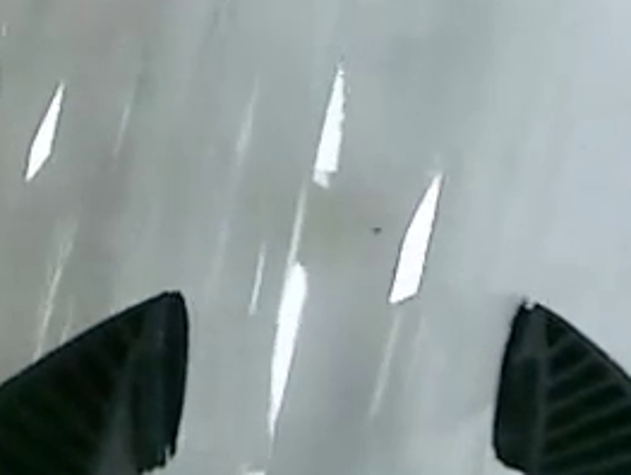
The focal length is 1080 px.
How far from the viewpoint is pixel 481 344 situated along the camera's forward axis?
0.493 feet

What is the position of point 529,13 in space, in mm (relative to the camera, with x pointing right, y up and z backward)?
(28, 29, -140)

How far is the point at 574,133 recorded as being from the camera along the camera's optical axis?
5.65 inches

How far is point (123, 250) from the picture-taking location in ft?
0.481

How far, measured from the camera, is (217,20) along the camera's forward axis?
5.51 inches

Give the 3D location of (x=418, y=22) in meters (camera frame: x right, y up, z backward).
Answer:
(0.013, 0.028, -0.140)

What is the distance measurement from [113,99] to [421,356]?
0.179ft

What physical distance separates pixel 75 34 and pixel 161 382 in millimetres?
48

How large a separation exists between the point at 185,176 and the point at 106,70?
0.70 inches

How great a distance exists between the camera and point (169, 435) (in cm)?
13.0

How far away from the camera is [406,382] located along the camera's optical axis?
0.151 m

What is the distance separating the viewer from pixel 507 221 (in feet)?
0.480

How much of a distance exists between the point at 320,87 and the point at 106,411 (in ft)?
0.174

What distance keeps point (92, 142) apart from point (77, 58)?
0.011 m

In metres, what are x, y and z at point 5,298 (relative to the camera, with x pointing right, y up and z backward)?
(-0.043, -0.008, -0.148)

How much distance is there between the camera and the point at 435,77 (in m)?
0.142

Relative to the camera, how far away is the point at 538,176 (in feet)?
0.475

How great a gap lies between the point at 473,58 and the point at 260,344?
0.048 metres
